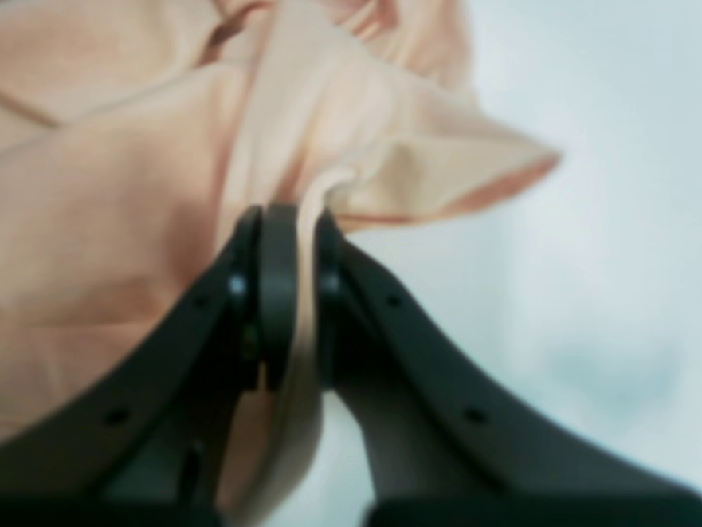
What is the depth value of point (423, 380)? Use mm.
Roughly 66 millimetres from the viewpoint.
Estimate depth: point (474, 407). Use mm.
It's 62 millimetres away.
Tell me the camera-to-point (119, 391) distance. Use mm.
Depth: 60 millimetres.
